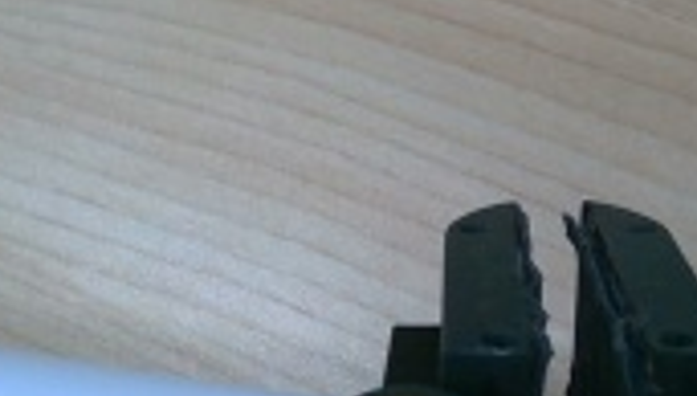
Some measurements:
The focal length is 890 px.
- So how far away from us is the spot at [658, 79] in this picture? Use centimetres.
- 14.7 centimetres.
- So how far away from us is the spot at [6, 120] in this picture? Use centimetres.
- 16.4 centimetres.
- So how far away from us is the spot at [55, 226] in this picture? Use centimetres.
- 15.2 centimetres.
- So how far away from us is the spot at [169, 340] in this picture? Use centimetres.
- 13.9 centimetres.
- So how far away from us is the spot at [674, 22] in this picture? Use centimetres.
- 15.2 centimetres.
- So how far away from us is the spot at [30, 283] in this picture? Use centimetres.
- 14.8 centimetres.
